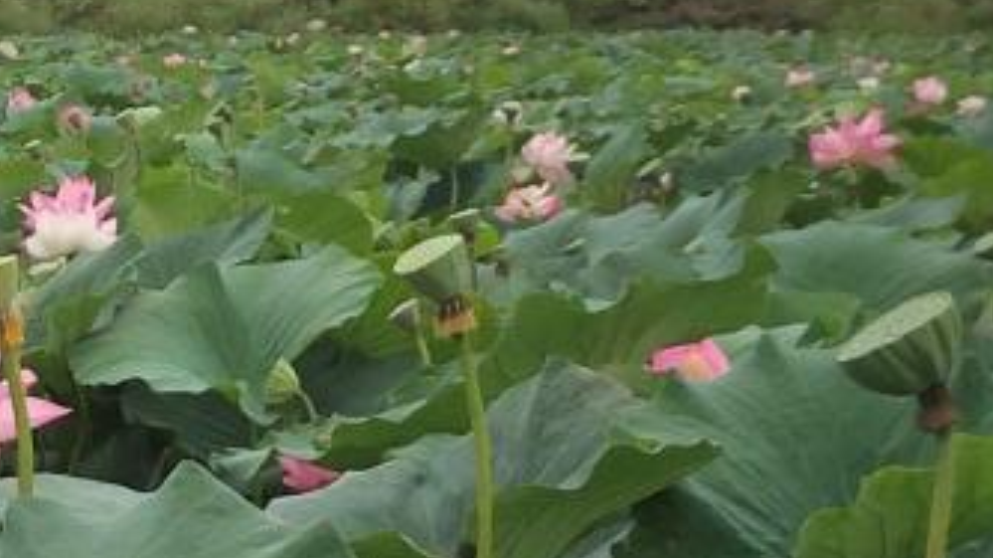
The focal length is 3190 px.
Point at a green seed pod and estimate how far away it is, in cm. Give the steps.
Location: (905, 347)
Edges: (851, 377), (958, 317)
Apparent size = sqrt((958 - 851)^2 + (377 - 317)^2) = 123 px
True size ≈ 7.4 cm
Distance = focal length * true size / apparent size = 3190 * 7.4 / 123 = 191.9 cm
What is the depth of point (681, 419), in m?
2.589
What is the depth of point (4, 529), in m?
2.259
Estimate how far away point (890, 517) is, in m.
2.325
